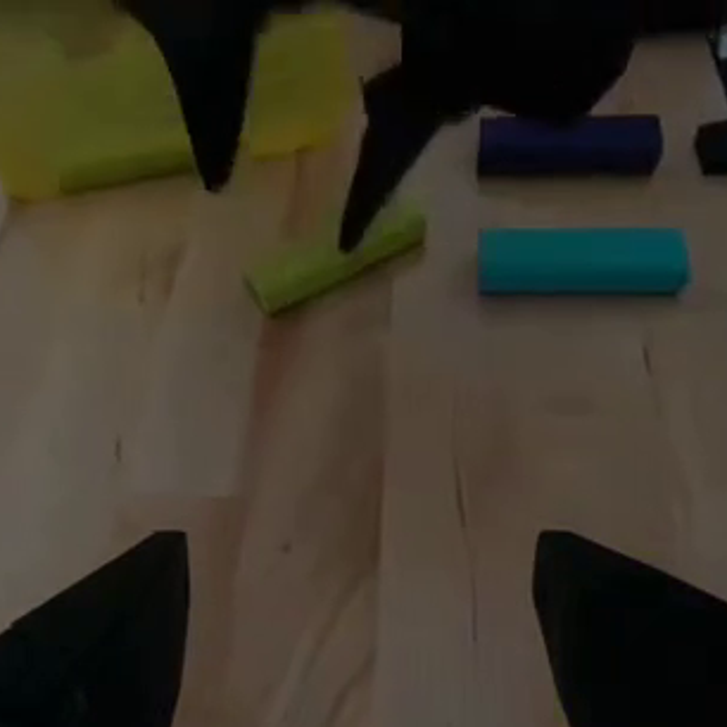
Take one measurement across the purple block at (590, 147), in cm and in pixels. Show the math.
Physical size: about 7.5 cm
Edge pixels: (481, 147), (661, 147)
Size in pixels = 661 - 481 = 180 px
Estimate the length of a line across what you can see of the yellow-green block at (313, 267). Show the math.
Physical size: about 7.8 cm
Edge pixels: (255, 297), (420, 214)
Size in pixels = sqrt((420 - 255)^2 + (297 - 214)^2) = 185 px
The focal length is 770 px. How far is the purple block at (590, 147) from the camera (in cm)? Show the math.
Depth = focal length * physical size / size in pixels = 770 * 7.5 / 180 = 32.1 cm
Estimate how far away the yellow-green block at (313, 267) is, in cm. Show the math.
Depth = focal length * physical size / size in pixels = 770 * 7.8 / 185 = 32.5 cm
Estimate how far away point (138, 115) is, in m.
0.347
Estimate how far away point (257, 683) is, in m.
0.230
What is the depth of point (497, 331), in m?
0.294
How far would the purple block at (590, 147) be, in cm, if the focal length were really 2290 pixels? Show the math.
Depth = focal length * physical size / size in pixels = 2290 * 7.5 / 180 = 95.4 cm
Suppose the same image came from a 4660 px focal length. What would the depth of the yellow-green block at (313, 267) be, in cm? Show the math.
Depth = focal length * physical size / size in pixels = 4660 * 7.8 / 185 = 196.5 cm
